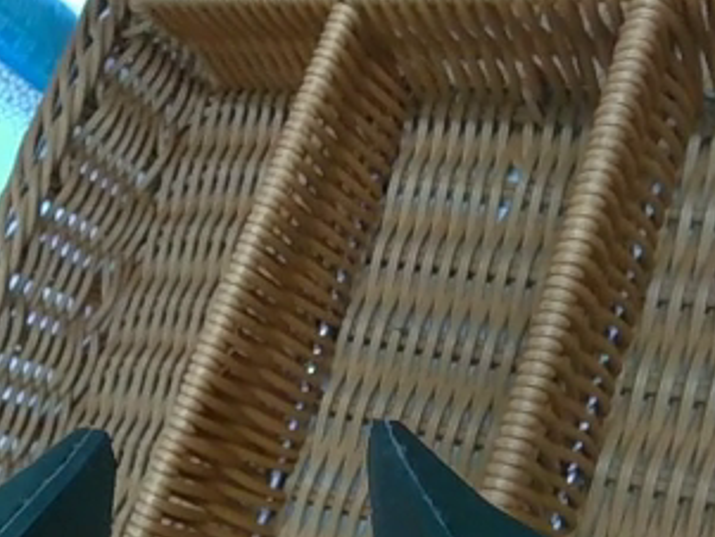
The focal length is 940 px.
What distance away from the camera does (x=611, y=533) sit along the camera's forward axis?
0.747ft

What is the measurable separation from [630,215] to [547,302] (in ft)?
0.134

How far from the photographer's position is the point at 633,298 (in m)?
0.238

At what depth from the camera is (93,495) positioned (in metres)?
0.129

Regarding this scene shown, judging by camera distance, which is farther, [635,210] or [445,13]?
[445,13]

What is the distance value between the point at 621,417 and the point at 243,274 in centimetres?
10.2

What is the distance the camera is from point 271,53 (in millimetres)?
310

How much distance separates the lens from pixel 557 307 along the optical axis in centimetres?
20.3

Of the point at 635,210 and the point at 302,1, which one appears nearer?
the point at 635,210

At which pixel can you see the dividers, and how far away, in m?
(302, 222), 0.263 m

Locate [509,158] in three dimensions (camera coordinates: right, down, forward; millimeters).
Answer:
(44, -32, 283)

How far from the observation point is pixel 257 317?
253 millimetres

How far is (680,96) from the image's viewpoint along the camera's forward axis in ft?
0.796

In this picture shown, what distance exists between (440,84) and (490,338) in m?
0.083

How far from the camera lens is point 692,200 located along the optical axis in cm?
25.2

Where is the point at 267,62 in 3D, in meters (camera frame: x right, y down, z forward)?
(-0.031, -0.069, 0.317)

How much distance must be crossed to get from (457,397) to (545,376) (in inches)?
2.57

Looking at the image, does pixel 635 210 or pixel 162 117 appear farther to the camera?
pixel 162 117
